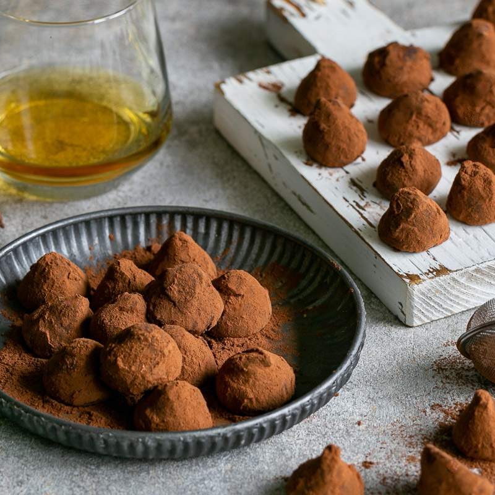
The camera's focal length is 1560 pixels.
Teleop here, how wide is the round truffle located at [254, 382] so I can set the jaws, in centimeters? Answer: 3.1 cm
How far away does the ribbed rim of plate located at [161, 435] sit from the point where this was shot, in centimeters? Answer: 59.1 cm
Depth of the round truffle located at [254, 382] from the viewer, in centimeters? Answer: 60.9 cm
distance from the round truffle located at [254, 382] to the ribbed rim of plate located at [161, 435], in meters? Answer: 0.043 m
